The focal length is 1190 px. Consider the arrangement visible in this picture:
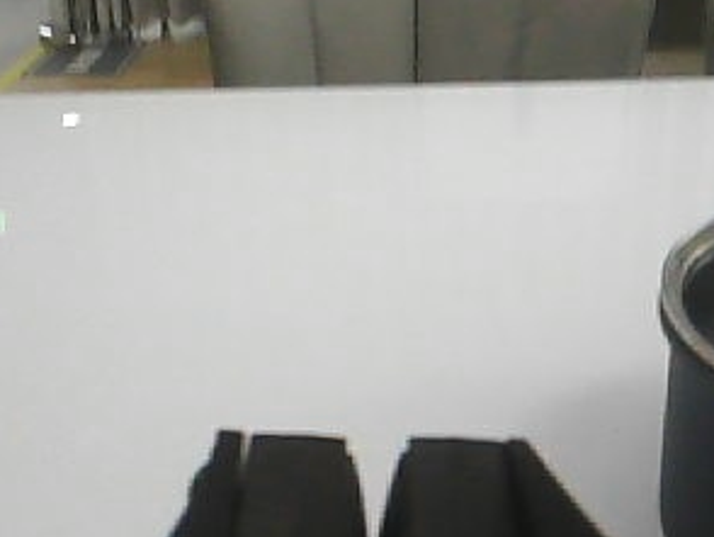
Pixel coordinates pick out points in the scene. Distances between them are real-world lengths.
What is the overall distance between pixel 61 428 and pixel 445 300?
19.4 centimetres

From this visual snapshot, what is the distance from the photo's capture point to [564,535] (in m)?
0.096

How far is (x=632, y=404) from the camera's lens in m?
0.487

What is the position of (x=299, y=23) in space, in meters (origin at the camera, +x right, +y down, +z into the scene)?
(-0.063, -0.270, 1.308)

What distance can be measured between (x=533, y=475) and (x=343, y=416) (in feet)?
1.263

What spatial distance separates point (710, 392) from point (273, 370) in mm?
228

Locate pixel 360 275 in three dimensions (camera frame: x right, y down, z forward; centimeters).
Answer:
(0.2, 0.4, 60.8)

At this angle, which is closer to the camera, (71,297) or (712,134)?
(71,297)

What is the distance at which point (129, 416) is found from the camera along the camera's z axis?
1.618ft

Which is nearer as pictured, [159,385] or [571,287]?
[159,385]

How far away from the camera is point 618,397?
493 millimetres

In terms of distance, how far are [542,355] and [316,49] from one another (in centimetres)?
86.8

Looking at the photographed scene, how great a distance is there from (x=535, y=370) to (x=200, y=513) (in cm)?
42.4

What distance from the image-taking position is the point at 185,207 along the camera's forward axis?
0.694m

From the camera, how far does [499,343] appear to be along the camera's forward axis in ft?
1.765

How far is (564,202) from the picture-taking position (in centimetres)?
68.8

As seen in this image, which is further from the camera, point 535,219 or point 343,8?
point 343,8

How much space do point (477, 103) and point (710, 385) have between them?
0.543 m

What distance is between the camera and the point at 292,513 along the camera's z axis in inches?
3.96

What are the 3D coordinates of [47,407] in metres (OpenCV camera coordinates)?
(-0.128, 0.057, 0.501)

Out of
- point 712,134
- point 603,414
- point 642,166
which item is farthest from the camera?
point 712,134

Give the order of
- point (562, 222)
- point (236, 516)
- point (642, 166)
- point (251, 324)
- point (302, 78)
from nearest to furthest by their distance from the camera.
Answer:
point (236, 516), point (251, 324), point (562, 222), point (642, 166), point (302, 78)

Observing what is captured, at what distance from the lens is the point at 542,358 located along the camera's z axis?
52.5 centimetres
